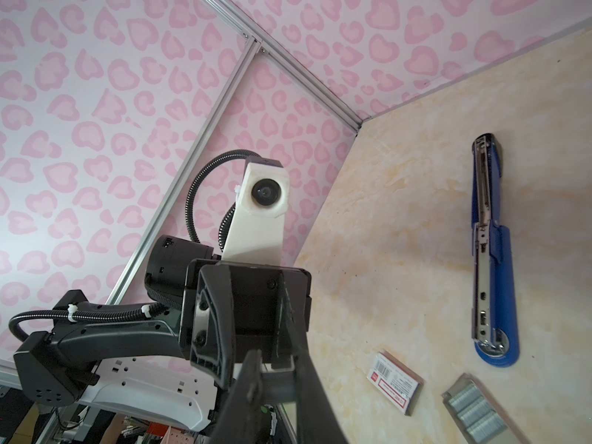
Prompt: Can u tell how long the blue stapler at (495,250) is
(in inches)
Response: Probably 11.3 in.

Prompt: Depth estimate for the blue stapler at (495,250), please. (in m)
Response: Its depth is about 0.289 m.

